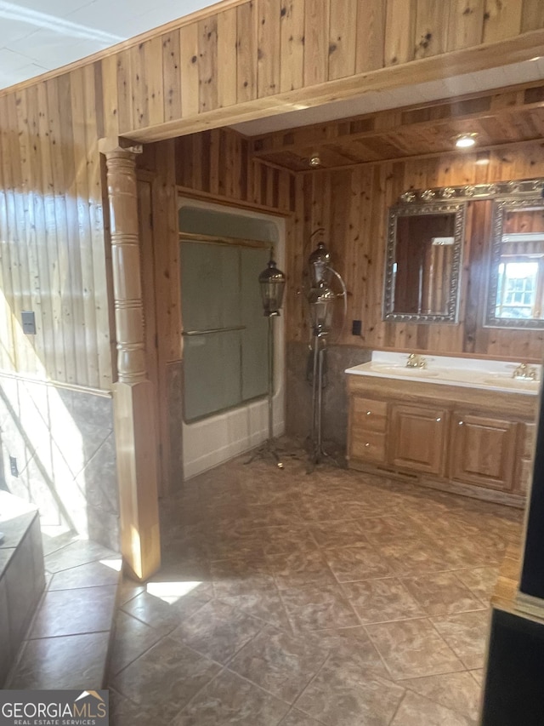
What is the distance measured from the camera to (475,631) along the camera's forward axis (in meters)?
2.11

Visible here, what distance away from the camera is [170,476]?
3400 millimetres

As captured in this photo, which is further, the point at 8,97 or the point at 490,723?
the point at 8,97

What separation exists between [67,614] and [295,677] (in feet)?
3.38

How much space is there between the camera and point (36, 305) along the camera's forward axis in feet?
8.88

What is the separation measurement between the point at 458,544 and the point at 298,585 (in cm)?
105

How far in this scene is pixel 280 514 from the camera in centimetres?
314

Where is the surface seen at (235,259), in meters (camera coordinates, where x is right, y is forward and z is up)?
(-0.31, 4.11, 0.90)

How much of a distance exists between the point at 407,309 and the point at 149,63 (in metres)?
2.68

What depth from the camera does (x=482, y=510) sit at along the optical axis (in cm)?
321

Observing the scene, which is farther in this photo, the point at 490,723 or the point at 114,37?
the point at 114,37

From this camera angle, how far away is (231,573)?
98.7 inches

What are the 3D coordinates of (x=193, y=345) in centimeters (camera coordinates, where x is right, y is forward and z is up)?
(-63, 376, 14)

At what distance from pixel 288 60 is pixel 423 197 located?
2460 millimetres

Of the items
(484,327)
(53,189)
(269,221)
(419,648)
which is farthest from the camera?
(269,221)

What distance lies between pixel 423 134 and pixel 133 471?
280 centimetres

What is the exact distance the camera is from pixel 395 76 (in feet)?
4.90

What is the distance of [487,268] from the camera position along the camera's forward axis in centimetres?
357

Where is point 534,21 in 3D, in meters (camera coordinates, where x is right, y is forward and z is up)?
(0.68, 1.22, 0.88)

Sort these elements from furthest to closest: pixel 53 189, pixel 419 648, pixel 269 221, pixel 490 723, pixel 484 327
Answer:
pixel 269 221 → pixel 484 327 → pixel 53 189 → pixel 419 648 → pixel 490 723

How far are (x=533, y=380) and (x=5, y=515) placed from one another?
132 inches

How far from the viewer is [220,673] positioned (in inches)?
73.6

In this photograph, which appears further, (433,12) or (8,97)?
(8,97)
